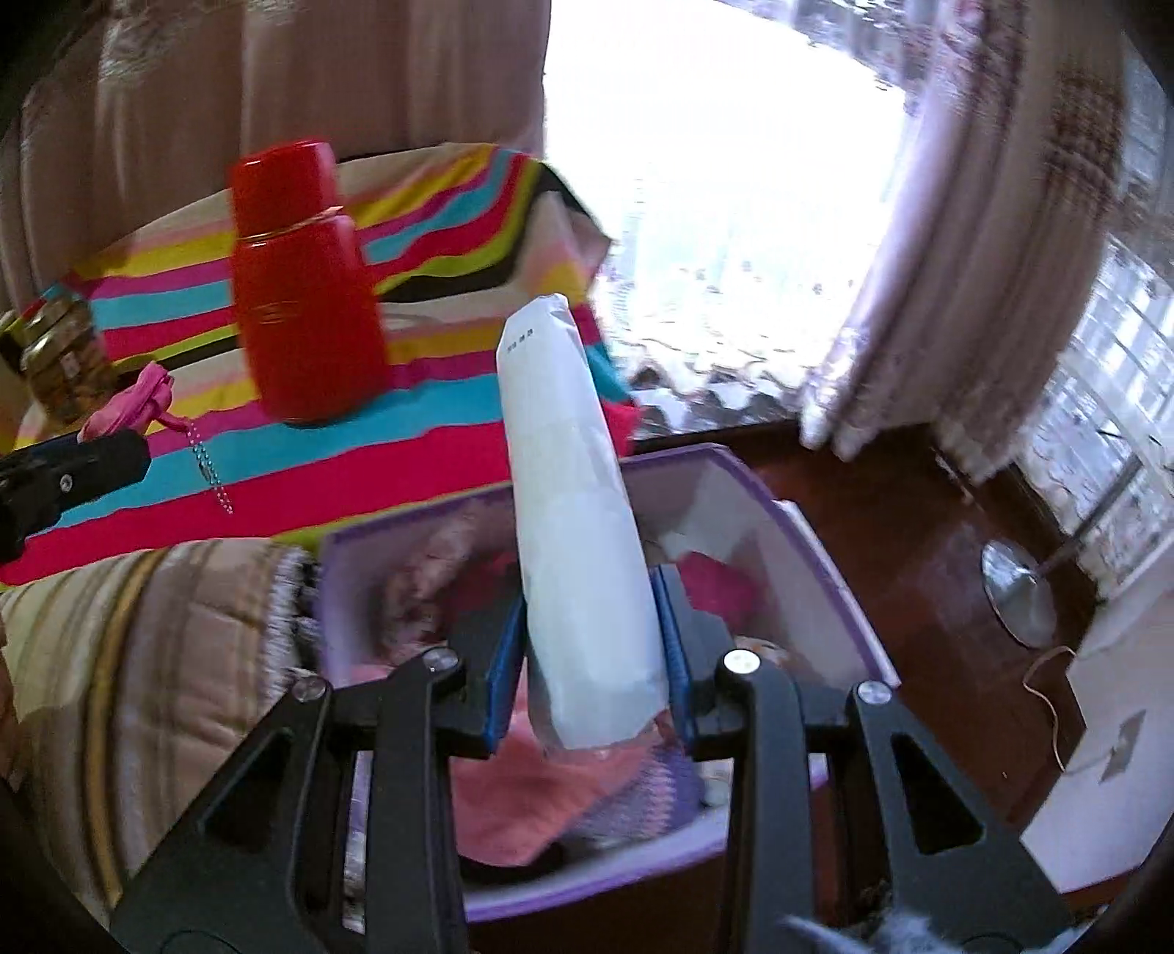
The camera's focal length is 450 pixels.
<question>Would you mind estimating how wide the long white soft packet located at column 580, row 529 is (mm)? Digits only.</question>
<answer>30</answer>
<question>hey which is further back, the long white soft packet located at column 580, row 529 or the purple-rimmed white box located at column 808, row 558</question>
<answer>purple-rimmed white box</answer>
